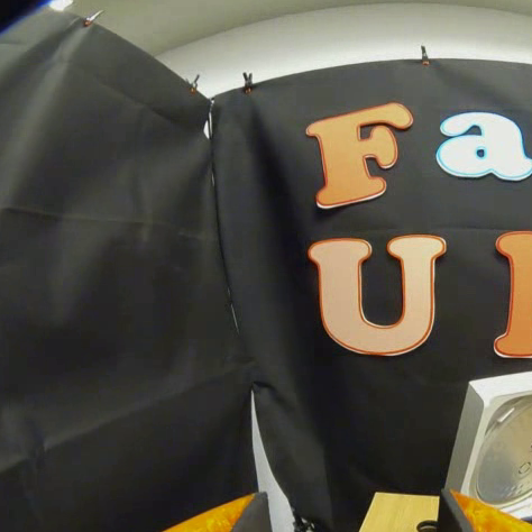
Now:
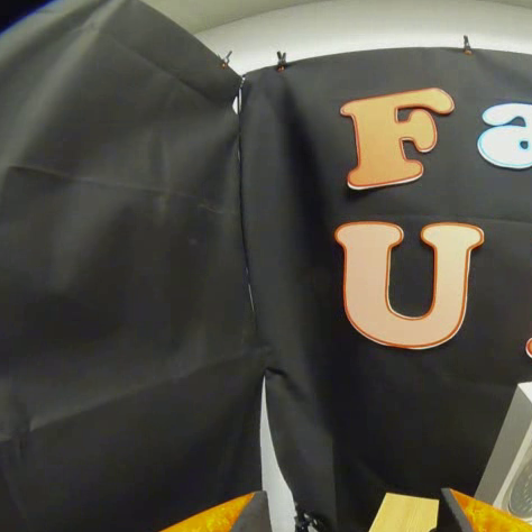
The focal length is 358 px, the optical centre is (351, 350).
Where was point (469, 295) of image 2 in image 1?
[436, 302]
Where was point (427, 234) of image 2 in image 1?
[393, 246]
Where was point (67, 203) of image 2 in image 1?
[59, 240]
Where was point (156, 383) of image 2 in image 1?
[153, 401]
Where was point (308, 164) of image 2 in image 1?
[279, 185]
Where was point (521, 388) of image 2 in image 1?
[472, 385]
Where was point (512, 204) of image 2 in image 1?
[471, 212]
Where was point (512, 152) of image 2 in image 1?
[469, 161]
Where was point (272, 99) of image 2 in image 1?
[241, 122]
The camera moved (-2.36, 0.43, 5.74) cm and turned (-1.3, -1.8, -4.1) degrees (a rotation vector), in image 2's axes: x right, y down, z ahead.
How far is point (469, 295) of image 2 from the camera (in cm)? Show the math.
Match in image 1: (436, 302)
Lens distortion: too large to triangulate
Depth ≈ 71.6 cm
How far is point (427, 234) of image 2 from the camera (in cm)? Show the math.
Match in image 1: (393, 246)
Lens distortion: too large to triangulate
Depth ≈ 72.1 cm
